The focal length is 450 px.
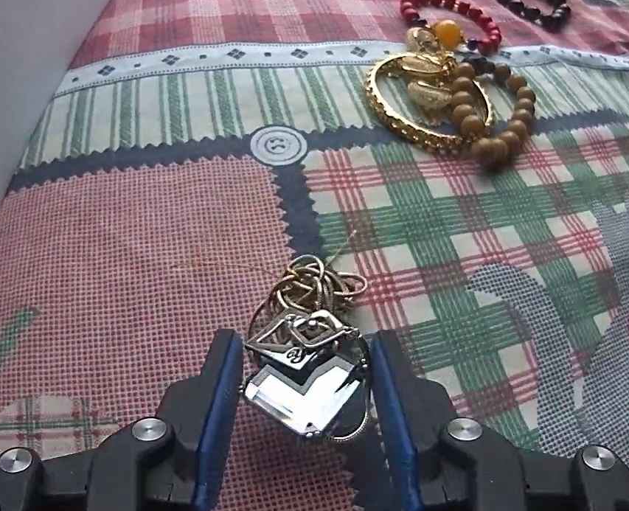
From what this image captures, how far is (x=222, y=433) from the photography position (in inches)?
3.33

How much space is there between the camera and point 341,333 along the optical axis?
0.373 feet

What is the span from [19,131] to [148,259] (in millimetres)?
88

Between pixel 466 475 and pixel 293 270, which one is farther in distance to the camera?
pixel 293 270

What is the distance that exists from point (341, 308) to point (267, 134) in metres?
0.083

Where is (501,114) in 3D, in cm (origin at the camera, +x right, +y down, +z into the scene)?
(9.9, -7.3, 21.7)

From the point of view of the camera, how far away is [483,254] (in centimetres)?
17.0

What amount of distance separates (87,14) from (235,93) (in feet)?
0.360

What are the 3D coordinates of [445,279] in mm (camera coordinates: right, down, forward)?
(48, 9, 163)

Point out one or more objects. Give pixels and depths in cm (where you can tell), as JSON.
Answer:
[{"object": "red bead bracelet", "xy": [454, 15]}, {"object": "wooden bead bracelet", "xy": [506, 115]}, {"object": "gold bangle", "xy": [424, 101]}, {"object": "pendant", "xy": [307, 388], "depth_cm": 10.8}]

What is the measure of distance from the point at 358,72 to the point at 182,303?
0.146m

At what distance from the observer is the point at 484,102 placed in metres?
0.213

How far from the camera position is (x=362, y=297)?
0.155 metres

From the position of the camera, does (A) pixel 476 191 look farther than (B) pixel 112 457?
Yes

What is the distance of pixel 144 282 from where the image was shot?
145 millimetres

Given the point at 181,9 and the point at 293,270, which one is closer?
the point at 293,270

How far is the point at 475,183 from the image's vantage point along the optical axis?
18.8 cm

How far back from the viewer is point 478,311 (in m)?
0.157
